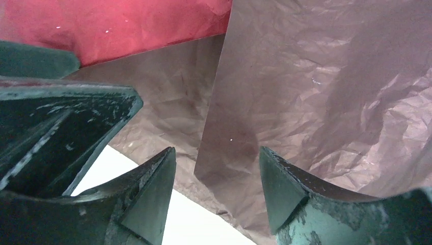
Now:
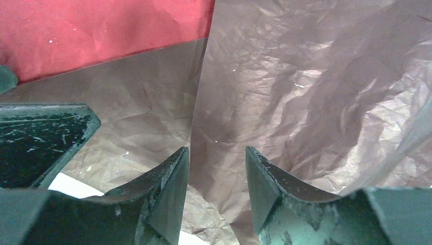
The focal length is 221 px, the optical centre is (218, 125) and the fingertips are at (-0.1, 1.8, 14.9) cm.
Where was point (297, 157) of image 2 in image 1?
[315, 156]
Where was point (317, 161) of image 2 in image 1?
[336, 159]
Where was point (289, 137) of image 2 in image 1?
[307, 135]
